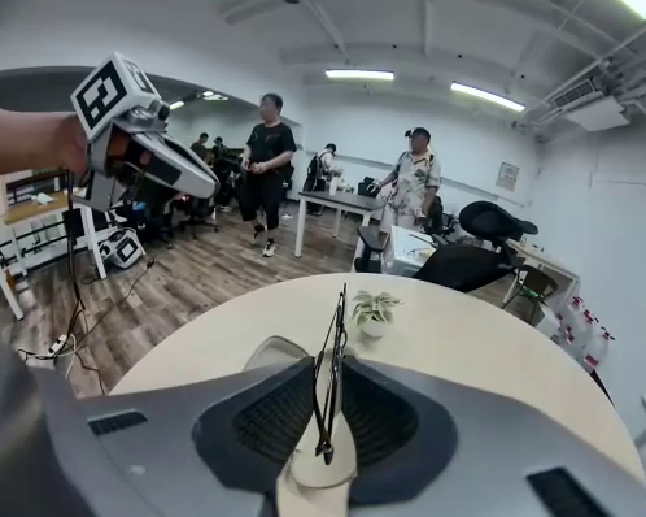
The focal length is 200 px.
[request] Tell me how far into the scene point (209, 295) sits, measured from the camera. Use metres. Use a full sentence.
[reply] The camera sees point (209, 295) at a depth of 1.388 metres.
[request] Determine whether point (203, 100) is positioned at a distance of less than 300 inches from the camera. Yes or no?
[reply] Yes.
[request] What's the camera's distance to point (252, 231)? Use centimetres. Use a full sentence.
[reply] The distance from the camera to point (252, 231) is 274.1 centimetres.
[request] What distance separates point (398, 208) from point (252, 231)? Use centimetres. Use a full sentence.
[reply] The real-world distance between point (398, 208) and point (252, 231) is approximately 199.2 centimetres.
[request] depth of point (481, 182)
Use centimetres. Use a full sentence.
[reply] The distance from the camera to point (481, 182) is 321.3 centimetres.
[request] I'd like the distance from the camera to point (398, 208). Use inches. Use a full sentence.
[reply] Looking through the camera, point (398, 208) is about 78.5 inches away.
